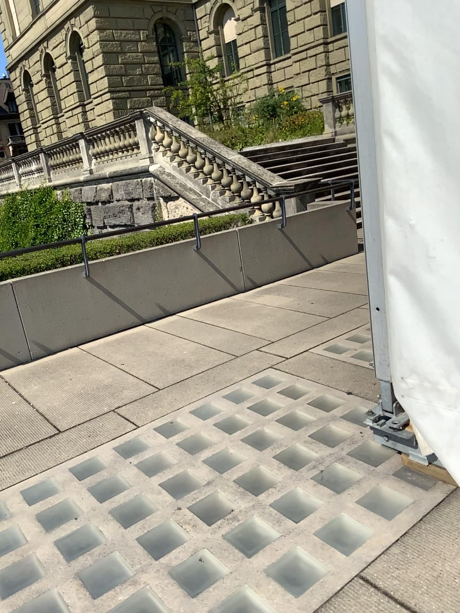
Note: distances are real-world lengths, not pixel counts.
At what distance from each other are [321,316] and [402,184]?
9.23 ft

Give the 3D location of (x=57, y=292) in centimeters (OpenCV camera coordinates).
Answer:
(-166, -7, 492)

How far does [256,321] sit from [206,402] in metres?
1.73

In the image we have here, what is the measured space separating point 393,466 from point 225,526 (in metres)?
0.86

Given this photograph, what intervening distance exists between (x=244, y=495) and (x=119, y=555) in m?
0.61

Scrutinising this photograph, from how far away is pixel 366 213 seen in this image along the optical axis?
226cm

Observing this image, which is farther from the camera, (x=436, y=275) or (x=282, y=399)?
(x=282, y=399)

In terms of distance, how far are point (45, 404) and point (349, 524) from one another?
243cm

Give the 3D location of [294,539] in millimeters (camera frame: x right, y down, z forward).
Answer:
(267, 971, 2064)

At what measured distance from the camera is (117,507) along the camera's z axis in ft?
7.91

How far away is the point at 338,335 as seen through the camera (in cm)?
420

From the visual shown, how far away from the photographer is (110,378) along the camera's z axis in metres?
4.05

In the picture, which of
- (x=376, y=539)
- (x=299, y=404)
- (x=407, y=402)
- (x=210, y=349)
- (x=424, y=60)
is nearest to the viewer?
(x=424, y=60)

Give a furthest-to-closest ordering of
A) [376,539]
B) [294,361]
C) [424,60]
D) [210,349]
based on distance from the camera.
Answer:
[210,349], [294,361], [376,539], [424,60]

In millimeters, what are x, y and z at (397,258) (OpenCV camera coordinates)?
(720, -176, 2170)

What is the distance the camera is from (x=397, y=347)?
229 centimetres

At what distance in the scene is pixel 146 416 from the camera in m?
3.28

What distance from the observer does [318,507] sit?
2225mm

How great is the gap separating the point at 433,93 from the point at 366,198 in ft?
1.63

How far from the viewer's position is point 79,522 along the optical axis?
2.35 metres

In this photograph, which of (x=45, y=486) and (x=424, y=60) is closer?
(x=424, y=60)

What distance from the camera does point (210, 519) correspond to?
225cm

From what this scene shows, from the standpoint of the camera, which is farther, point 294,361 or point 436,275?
point 294,361
